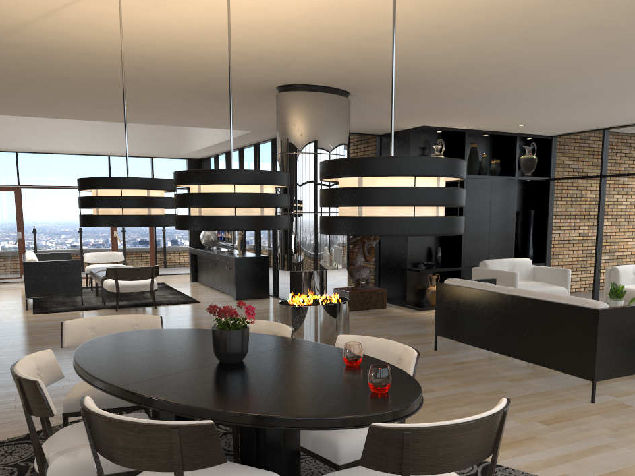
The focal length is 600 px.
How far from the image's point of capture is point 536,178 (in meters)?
9.86

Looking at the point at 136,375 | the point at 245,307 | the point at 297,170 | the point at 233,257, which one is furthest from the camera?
the point at 233,257

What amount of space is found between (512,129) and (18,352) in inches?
292

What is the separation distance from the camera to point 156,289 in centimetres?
934

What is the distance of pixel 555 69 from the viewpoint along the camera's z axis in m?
5.39

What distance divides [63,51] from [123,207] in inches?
91.1

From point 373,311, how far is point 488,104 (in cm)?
346

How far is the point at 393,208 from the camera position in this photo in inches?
80.5

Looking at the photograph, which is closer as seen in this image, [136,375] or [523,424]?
[136,375]

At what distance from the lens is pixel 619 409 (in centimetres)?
442

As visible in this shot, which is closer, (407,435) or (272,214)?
(407,435)

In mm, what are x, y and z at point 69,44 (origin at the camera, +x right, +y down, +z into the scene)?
(-1846, -1437, 4622)

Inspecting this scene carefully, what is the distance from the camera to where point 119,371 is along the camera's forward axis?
107 inches

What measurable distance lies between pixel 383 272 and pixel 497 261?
2.24 m

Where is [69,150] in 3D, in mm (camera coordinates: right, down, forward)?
(-5124, -1805, 12614)

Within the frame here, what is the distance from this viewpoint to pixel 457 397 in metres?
4.73

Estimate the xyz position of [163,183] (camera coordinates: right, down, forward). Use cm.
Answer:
(-84, -30, 329)

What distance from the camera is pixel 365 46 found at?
4672 millimetres

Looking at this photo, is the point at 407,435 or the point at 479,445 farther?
the point at 479,445

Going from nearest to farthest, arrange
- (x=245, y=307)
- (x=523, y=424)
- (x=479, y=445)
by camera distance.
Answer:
(x=479, y=445), (x=245, y=307), (x=523, y=424)

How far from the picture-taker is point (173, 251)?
46.7 ft

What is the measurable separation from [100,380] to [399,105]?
17.9 feet

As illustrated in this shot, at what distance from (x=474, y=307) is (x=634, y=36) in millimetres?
2646
